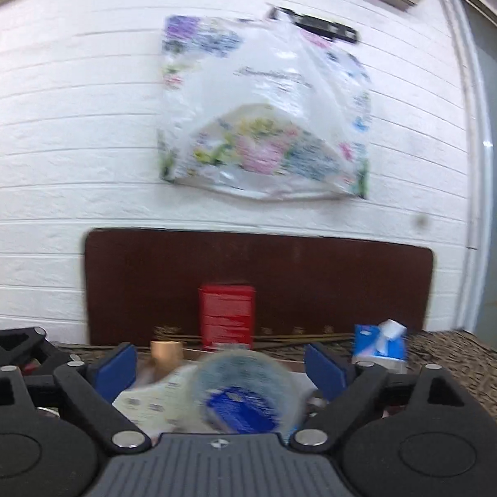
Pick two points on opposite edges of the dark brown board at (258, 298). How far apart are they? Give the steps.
Actual size ≈ 19.4 cm
Edges: (258, 234), (258, 335)
Apparent size = 335 - 234 = 101 px
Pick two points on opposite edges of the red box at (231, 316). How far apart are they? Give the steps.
Actual size ≈ 9.6 cm
Edges: (199, 316), (254, 316)
Apparent size = 254 - 199 = 55 px
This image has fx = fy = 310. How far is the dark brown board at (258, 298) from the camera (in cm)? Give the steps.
Distance = focal length · actual size / apparent size = 310 · 19.4 / 101 = 59.5 cm
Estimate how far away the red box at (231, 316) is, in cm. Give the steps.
Distance = focal length · actual size / apparent size = 310 · 9.6 / 55 = 54.1 cm
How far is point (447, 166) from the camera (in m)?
0.57
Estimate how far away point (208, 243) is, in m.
0.55
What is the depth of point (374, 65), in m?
0.51
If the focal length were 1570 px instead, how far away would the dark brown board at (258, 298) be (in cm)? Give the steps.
Distance = focal length · actual size / apparent size = 1570 · 19.4 / 101 = 301.6 cm
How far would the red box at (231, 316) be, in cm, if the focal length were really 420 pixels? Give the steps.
Distance = focal length · actual size / apparent size = 420 · 9.6 / 55 = 73.3 cm
